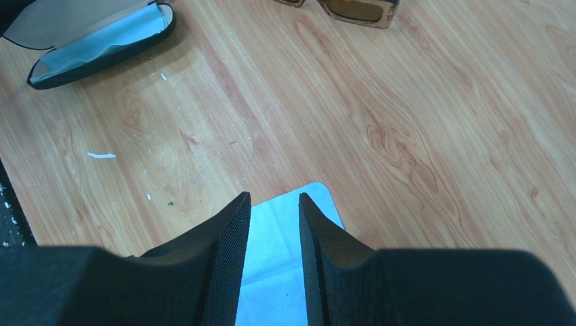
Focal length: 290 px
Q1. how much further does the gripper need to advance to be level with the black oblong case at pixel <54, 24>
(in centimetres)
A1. About 21.1cm

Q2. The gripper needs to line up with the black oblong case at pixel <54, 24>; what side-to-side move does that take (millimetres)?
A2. 227mm to the left

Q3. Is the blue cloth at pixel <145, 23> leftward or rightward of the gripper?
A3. Left

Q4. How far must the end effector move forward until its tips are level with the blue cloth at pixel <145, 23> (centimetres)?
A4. About 21.4cm

